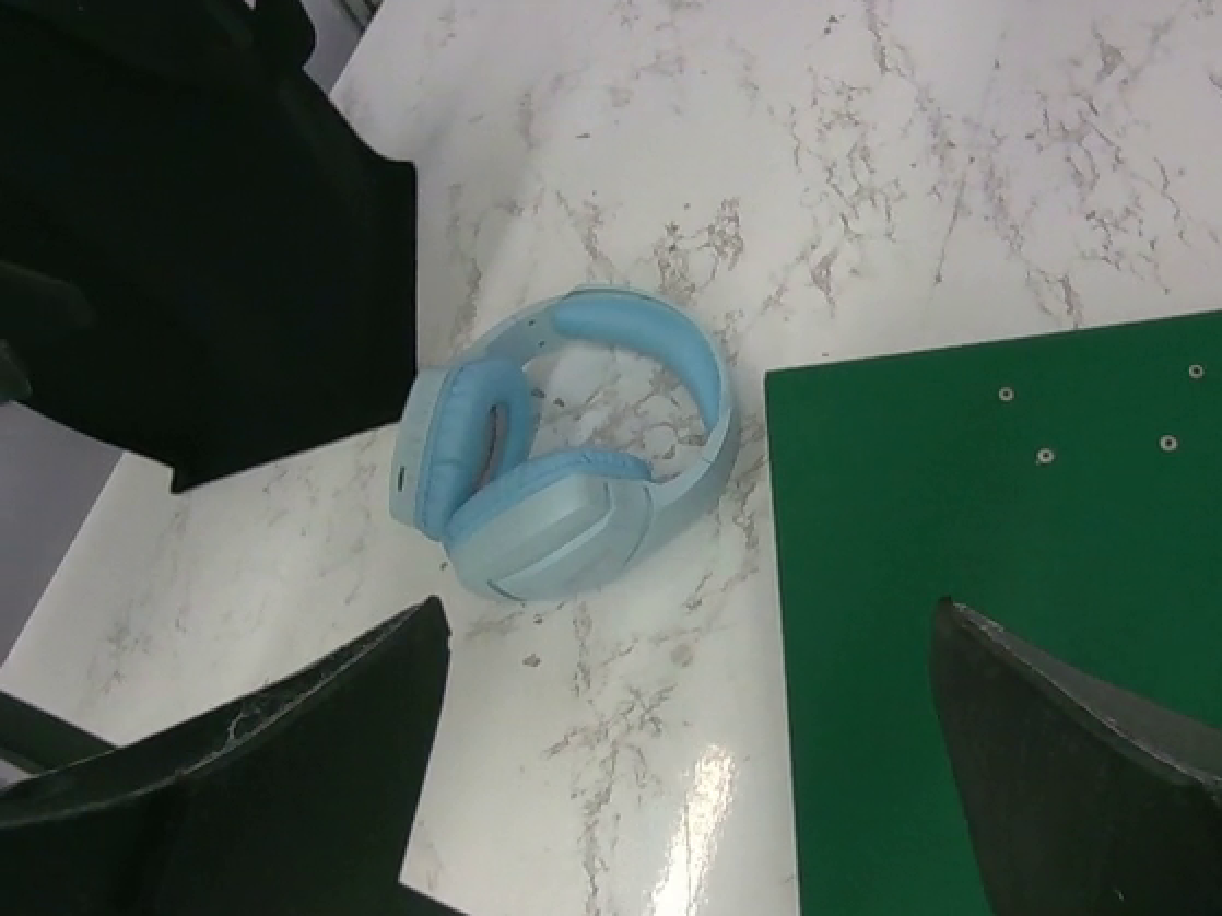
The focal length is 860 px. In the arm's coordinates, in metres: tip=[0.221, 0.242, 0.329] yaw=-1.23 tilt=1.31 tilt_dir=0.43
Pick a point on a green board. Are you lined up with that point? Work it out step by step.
Green board: at (1207, 565)
Going straight down, the gripper lands at: (879, 796)
Gap right in the picture ~ 0.155 m
Gap up in the picture ~ 0.088 m
Picture right, in the arm's axes = (cos(yaw), sin(yaw)) = (cos(-1.23), sin(-1.23)) = (0.334, -0.942)
Picture up, in the arm's axes = (-sin(yaw), cos(yaw)) = (0.942, 0.334)
Move = gap right * picture right + gap up * picture up = 0.155 * (0.334, -0.942) + 0.088 * (0.942, 0.334) = (0.135, -0.117) m
Target = tip + move = (0.221, 0.242) + (0.135, -0.117) = (0.356, 0.125) m
Length of the move = sqrt(0.135**2 + (-0.117)**2) = 0.179 m
Lined up (within 0.02 m)? 0.179 >= 0.02, so no
